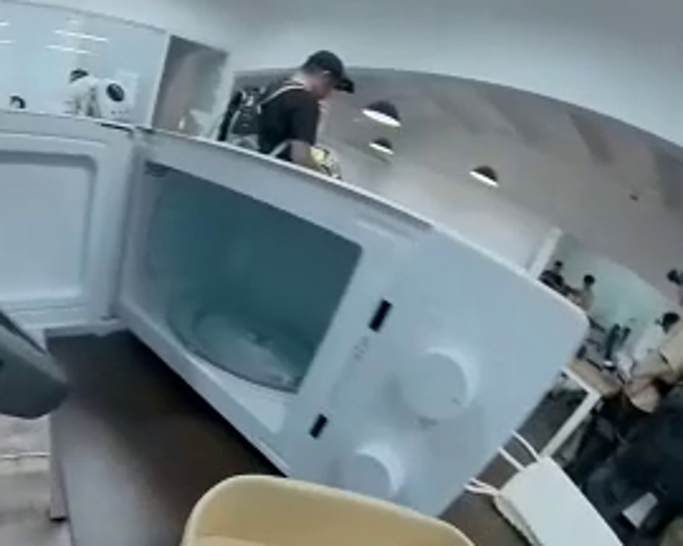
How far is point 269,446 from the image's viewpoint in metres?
0.319

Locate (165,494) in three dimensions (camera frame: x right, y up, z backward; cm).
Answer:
(-13.5, -17.7, -24.9)

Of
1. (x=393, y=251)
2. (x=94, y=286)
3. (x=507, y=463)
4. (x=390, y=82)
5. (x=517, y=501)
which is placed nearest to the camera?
(x=393, y=251)

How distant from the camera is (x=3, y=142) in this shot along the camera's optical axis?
0.279 m

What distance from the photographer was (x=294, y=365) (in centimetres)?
46.0

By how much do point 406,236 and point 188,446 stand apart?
26.1 cm

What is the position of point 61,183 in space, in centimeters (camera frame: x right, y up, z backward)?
(-27.9, 11.8, -34.7)

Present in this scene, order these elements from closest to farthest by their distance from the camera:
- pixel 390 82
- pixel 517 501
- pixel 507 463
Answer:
1. pixel 517 501
2. pixel 507 463
3. pixel 390 82

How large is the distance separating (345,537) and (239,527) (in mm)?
51

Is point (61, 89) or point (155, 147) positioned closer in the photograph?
point (155, 147)

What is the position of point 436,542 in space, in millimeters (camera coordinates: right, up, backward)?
(56, -123, -162)

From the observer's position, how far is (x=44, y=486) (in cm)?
73.9

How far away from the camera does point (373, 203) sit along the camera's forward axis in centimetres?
28.2

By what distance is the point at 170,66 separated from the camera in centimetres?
533.7

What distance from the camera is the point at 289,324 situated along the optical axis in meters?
0.565

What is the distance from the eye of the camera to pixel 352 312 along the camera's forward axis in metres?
0.290

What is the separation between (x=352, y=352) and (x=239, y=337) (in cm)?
22.9

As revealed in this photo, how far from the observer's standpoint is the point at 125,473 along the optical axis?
0.808ft

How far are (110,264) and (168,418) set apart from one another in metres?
0.211

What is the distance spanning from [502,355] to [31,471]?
48.87 inches

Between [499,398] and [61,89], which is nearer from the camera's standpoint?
[499,398]

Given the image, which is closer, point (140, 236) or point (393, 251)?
point (393, 251)

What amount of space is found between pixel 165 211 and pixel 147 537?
38.0 cm
